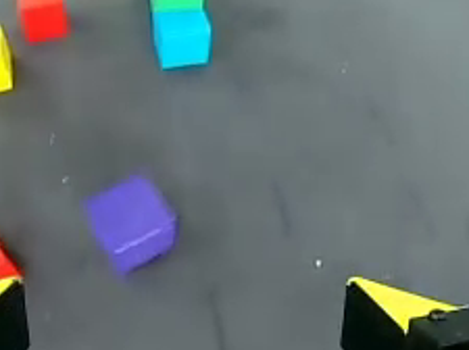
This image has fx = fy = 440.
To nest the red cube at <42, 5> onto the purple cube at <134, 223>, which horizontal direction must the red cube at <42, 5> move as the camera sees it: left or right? Right.
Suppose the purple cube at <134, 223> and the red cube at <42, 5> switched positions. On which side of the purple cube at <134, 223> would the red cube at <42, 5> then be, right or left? Right.
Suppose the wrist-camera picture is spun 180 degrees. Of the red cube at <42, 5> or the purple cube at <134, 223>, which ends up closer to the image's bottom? The red cube.
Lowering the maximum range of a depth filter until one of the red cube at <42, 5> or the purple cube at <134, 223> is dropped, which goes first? The red cube.
